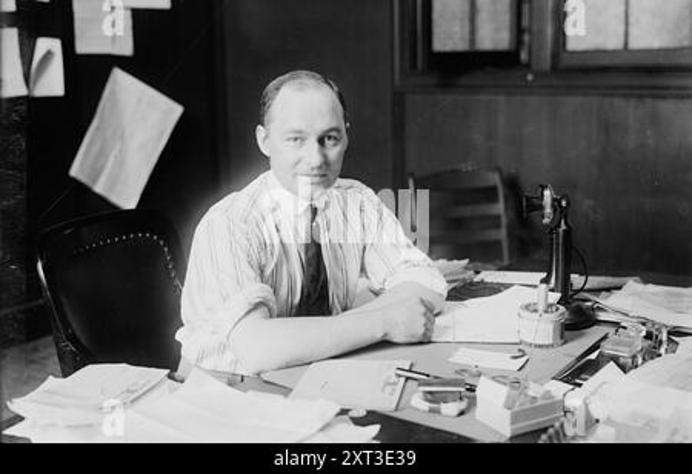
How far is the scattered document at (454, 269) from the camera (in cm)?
215.0
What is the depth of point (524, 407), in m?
1.30
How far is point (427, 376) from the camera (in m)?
1.49
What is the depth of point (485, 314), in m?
1.82
